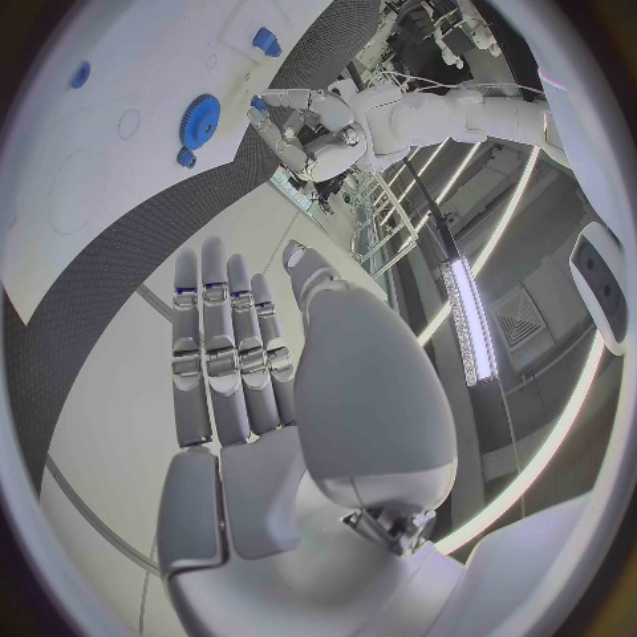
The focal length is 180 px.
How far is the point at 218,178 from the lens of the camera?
0.292m

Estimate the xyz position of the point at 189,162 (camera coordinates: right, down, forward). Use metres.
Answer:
(-0.155, -0.157, 0.161)

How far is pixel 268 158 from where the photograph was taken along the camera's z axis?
0.474 m

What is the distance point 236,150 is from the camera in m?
0.278

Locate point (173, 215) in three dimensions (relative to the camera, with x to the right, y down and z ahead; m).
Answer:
(-0.226, -0.134, 0.222)

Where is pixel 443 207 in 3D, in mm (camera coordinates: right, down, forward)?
(2226, -1495, 2315)

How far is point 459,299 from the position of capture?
0.493 metres

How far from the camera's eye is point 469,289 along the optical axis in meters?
0.474

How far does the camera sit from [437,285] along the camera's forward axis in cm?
195.6

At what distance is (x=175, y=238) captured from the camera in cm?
26.3

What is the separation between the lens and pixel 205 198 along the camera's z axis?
28.9 centimetres

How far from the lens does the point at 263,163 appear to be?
0.466 m
